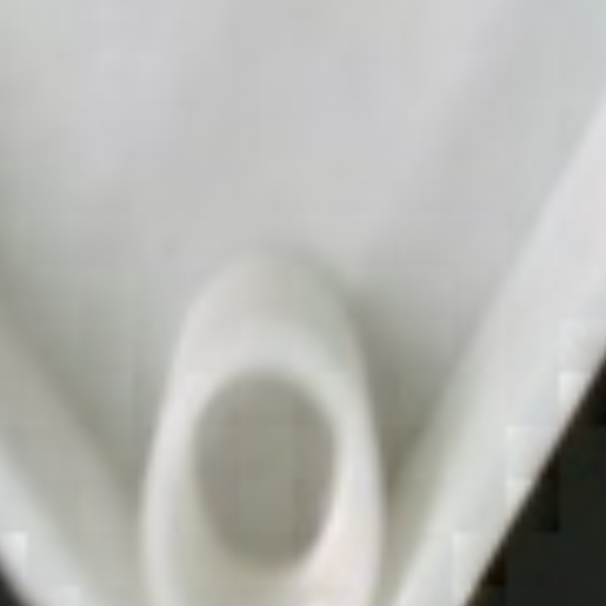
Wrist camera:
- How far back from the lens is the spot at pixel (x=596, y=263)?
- About 5.4 in
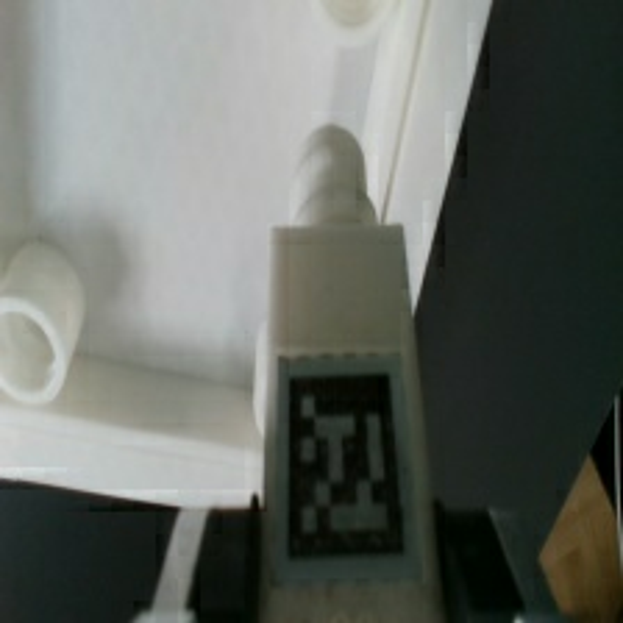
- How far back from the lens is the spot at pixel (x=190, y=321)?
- About 8.6 in
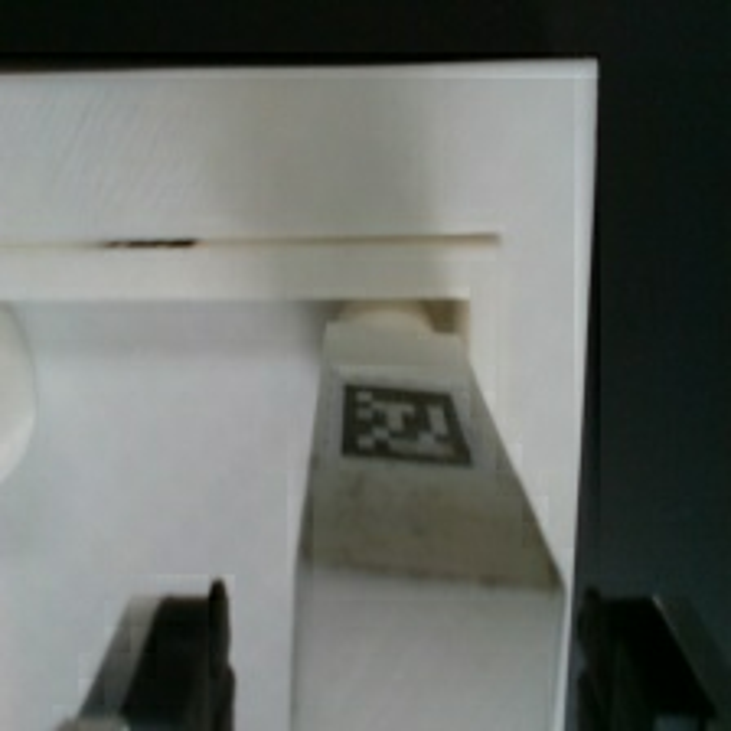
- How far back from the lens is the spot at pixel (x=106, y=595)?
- About 6.1 in
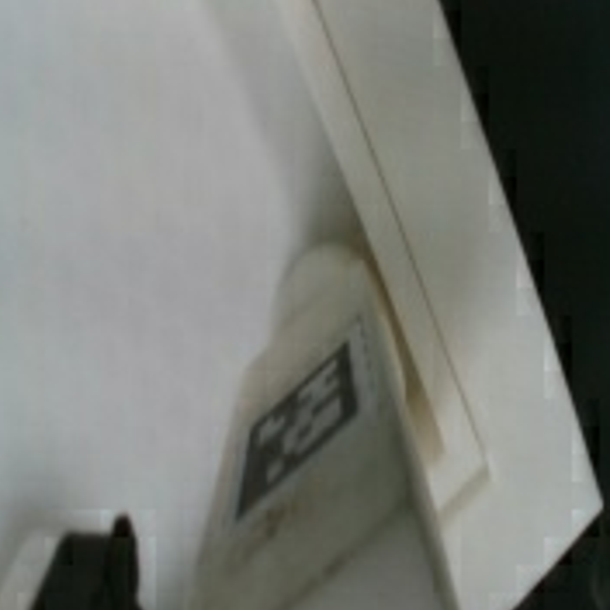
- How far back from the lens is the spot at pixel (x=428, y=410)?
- About 4.8 in
